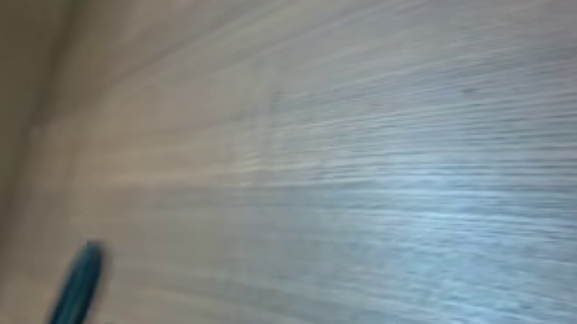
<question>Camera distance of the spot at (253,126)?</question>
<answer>44 cm</answer>
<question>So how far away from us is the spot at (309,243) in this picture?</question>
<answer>36 cm</answer>
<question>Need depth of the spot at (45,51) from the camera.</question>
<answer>96 cm</answer>
